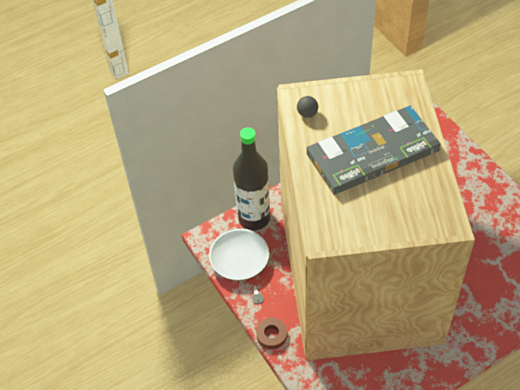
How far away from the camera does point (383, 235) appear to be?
5.051 ft

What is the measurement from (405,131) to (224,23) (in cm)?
190.5

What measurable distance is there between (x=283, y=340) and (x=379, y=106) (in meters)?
0.526

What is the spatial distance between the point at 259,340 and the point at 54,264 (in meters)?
1.157

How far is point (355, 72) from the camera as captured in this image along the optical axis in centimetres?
246.2

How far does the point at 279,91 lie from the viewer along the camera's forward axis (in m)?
1.749

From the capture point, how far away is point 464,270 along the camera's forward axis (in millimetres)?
1607

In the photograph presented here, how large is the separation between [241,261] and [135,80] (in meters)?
0.477

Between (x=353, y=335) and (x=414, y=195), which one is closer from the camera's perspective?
(x=414, y=195)

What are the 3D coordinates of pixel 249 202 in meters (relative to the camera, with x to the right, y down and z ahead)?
(-0.024, 0.017, 1.944)

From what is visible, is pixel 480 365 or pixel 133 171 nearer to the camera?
pixel 480 365

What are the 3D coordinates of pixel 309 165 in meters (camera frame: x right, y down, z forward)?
(0.093, -0.055, 1.637)

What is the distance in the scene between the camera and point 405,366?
5.969 feet

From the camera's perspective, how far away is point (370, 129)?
1652mm

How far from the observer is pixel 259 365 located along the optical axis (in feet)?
8.426

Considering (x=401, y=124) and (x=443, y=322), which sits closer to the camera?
(x=401, y=124)

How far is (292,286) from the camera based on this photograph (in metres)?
1.941
